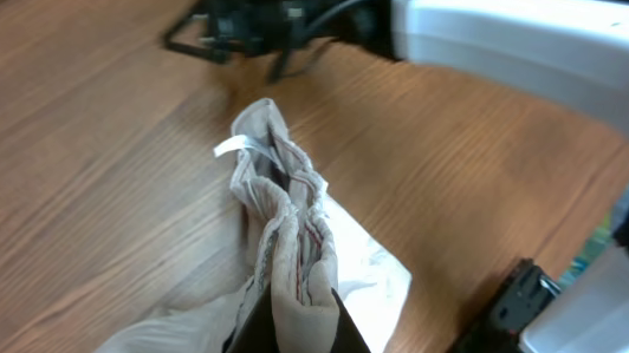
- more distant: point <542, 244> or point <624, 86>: point <542, 244>
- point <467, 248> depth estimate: 563 mm
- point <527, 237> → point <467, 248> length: 107 mm
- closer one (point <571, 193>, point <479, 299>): point <479, 299>
